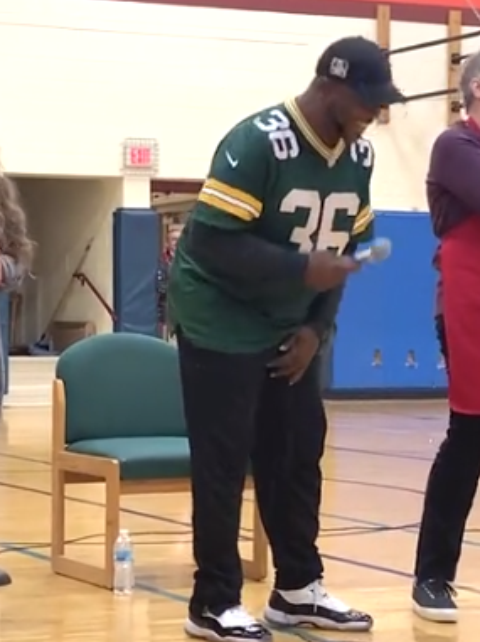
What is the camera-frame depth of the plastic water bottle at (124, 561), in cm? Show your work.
Opposite edges: (123, 528), (123, 594)
Real span across the view ~ 18.4 cm
Apparent span = 594 - 528 = 66 px
Focal length ~ 1410 px
Depth = focal length * real span / apparent span = 1410 * 18.4 / 66 = 393.1 cm
